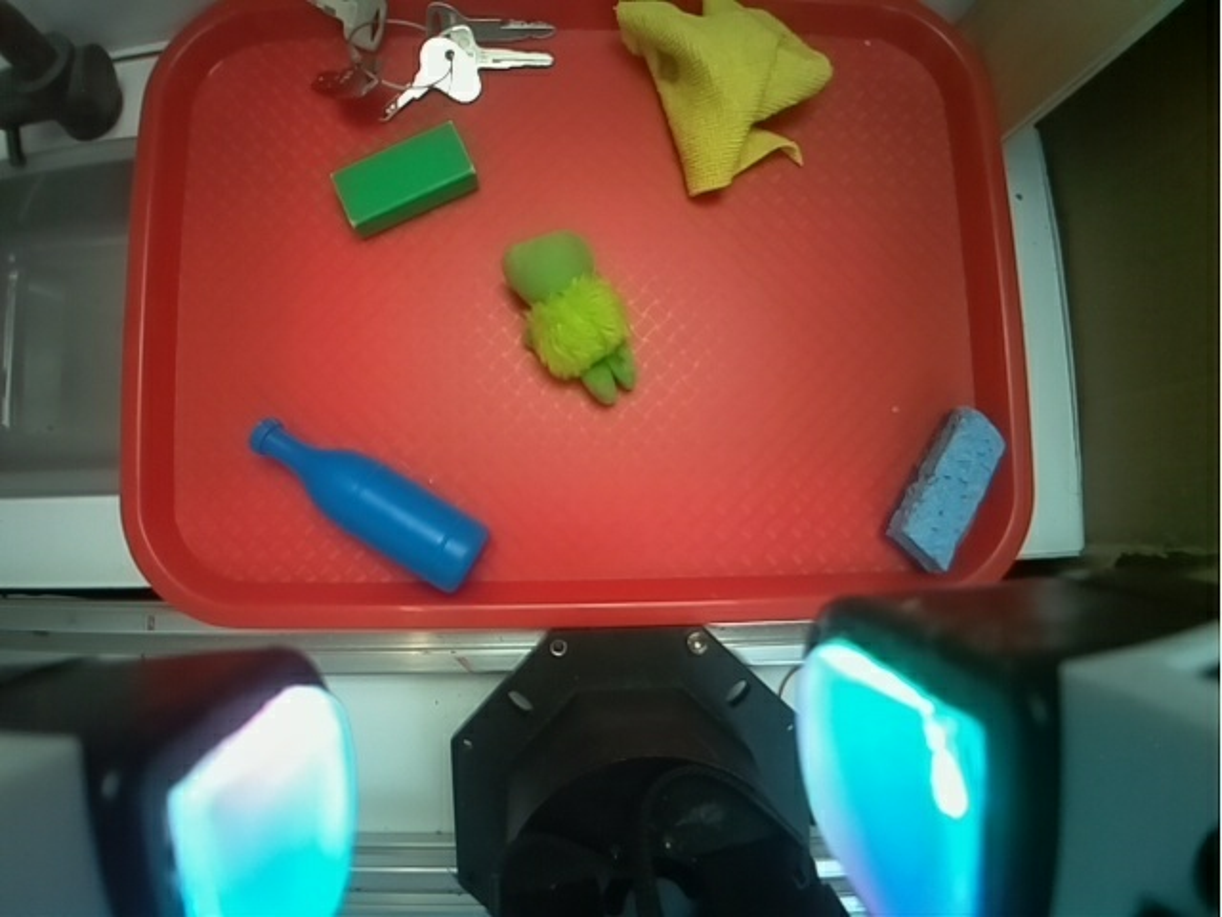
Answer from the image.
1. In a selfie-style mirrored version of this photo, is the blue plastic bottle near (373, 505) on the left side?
no
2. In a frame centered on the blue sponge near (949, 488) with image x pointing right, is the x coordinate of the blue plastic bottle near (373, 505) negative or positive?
negative
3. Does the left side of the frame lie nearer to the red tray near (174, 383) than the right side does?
yes
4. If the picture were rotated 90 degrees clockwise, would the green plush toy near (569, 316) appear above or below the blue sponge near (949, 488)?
above
